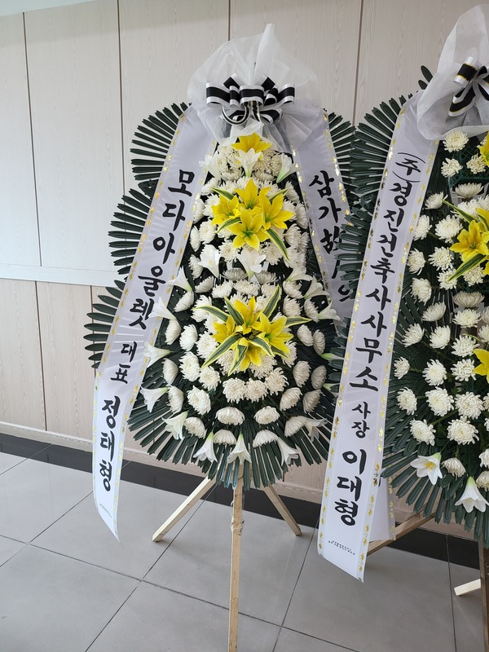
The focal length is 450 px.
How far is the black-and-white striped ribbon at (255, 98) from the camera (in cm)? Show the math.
Endpoints: (206, 100), (294, 100)
Physical size ≈ 29.3 cm
Size in the image = 294 − 206 = 88 px
Depth = focal length × physical size / size in the image = 450 × 29.3 / 88 = 149.8 cm
